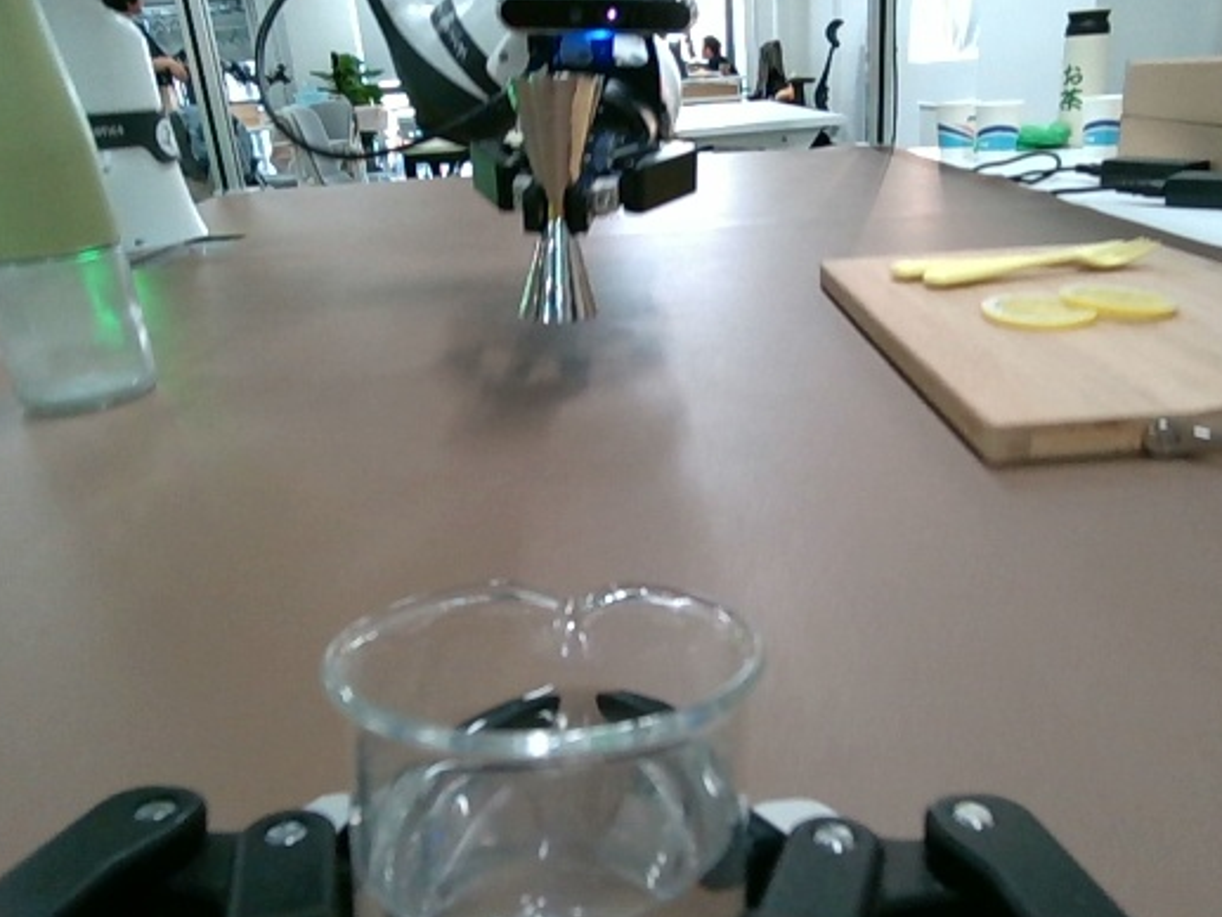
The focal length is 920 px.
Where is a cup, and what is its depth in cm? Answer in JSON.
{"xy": [544, 823], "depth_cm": 11.1}
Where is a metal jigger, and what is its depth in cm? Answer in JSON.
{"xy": [556, 102], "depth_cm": 39.8}
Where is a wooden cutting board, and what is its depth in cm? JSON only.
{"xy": [1076, 393], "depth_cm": 37.4}
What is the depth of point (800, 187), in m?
1.16
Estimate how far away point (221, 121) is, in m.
1.60
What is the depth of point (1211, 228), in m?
0.78
